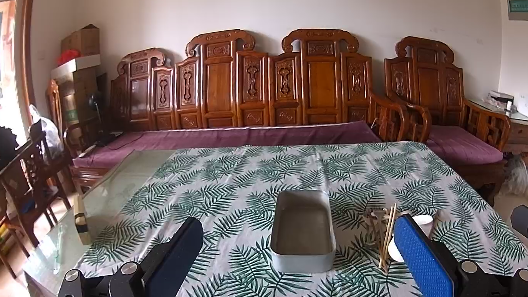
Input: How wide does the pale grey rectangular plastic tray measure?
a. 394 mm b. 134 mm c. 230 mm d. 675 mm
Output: b
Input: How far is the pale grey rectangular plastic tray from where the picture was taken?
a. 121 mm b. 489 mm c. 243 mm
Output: b
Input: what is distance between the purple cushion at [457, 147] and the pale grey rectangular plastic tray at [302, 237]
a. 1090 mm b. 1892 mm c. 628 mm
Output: a
